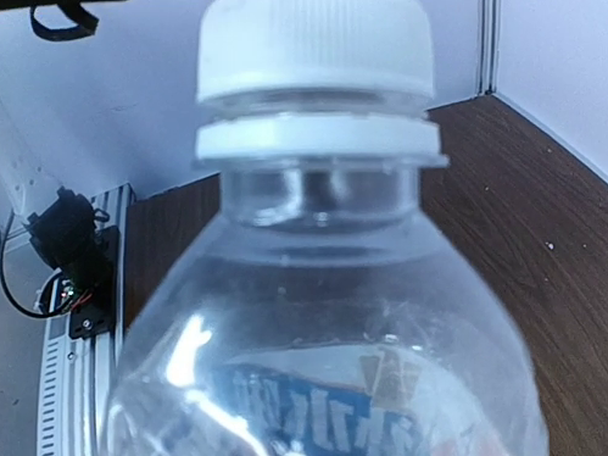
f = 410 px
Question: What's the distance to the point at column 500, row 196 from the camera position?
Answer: 51.6 centimetres

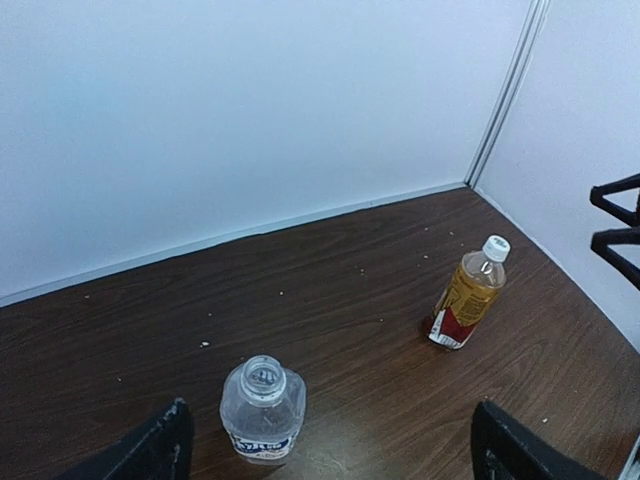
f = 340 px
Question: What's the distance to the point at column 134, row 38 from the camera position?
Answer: 30.3 centimetres

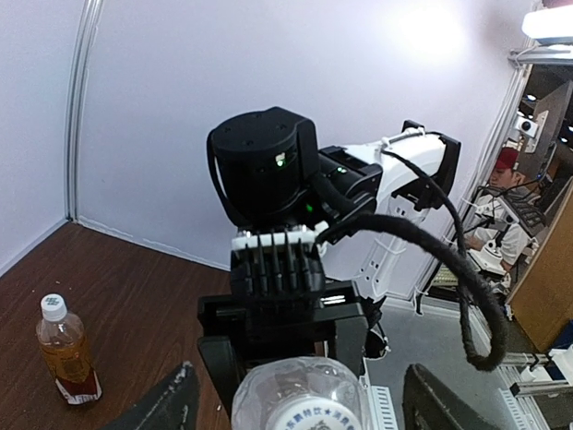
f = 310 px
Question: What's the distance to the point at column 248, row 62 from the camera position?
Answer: 60.8 centimetres

